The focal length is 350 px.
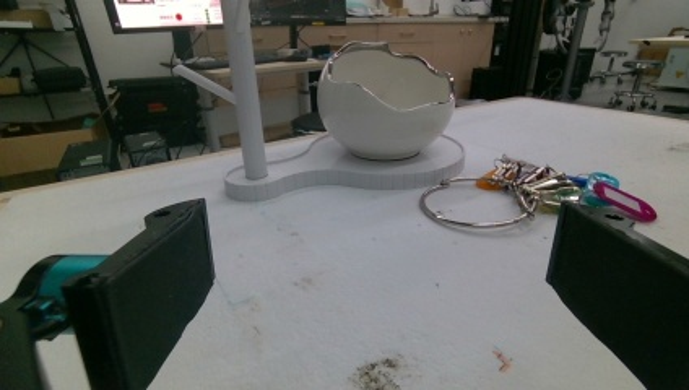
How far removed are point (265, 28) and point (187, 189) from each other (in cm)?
208.4

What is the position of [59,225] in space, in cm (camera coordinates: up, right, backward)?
(-2.4, -22.5, -27.6)

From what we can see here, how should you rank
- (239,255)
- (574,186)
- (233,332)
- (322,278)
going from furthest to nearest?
(574,186) > (239,255) > (322,278) > (233,332)

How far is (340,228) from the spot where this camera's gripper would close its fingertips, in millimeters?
151

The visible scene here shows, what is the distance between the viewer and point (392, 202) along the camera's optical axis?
299 mm

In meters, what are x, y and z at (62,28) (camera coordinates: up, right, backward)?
(1.141, -1.930, -2.395)

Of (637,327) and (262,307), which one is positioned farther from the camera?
(262,307)

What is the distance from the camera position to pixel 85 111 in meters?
2.64

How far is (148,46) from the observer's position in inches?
105.66

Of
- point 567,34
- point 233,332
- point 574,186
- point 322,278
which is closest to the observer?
point 233,332

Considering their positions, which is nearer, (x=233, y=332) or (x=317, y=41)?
(x=233, y=332)

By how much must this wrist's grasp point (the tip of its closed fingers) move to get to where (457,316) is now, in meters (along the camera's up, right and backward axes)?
(-0.055, 0.048, -0.067)

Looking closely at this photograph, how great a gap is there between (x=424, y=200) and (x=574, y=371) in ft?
0.54

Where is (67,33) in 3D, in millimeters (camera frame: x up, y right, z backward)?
(1161, -1988, -2509)

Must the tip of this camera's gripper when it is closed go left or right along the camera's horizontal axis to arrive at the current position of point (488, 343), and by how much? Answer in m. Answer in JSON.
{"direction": "right", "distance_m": 0.058}

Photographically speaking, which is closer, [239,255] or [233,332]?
[233,332]

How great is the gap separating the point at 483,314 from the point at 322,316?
83 millimetres

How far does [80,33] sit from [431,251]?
115.58 inches

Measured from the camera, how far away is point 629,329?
63mm

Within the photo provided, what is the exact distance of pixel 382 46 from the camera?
373mm

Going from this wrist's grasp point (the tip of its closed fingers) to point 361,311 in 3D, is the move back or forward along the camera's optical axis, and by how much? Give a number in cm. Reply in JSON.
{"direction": "forward", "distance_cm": 7.2}

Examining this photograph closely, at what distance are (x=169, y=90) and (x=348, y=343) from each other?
2.68m

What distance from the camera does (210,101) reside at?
1.73 meters

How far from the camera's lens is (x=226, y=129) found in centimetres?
235.9

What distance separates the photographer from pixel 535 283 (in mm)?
202

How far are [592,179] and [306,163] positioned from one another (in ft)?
0.82

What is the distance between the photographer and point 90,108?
8.669ft
